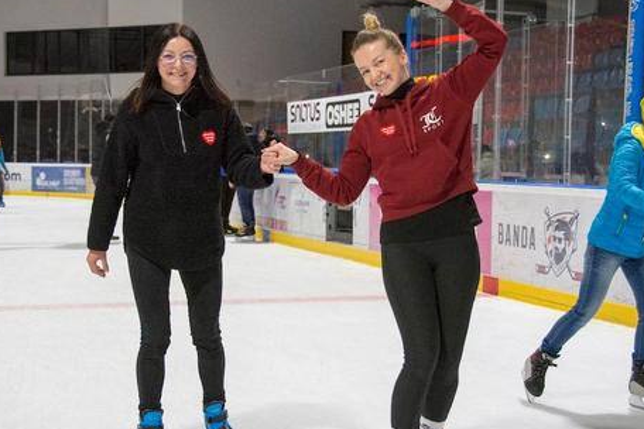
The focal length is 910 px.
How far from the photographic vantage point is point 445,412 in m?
2.56

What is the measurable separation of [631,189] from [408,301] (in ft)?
4.37

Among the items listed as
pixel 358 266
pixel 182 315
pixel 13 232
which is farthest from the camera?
pixel 13 232

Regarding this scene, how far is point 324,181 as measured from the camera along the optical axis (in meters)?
2.55

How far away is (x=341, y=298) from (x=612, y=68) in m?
2.49

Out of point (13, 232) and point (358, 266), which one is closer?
point (358, 266)

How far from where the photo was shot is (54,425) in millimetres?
3276

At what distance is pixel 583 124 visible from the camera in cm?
639

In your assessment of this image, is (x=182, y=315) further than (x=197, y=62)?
Yes

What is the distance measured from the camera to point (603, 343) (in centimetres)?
507

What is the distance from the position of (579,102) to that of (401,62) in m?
4.31

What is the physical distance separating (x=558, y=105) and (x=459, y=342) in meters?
4.58

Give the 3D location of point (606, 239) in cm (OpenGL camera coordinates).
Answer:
(112, -10, -358)

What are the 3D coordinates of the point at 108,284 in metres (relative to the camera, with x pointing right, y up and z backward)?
(-1.70, -0.56, -7.19)

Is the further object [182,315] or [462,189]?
[182,315]

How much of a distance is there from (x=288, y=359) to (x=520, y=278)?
2.84 meters

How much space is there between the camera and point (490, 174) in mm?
7464

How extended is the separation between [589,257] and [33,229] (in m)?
10.2

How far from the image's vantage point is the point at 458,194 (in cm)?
242

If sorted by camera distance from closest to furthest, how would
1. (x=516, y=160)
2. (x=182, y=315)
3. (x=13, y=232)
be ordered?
(x=182, y=315), (x=516, y=160), (x=13, y=232)

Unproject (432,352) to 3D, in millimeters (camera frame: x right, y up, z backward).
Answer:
(294, -365, -2406)

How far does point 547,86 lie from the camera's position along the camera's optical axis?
22.2 feet

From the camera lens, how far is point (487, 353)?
4721mm
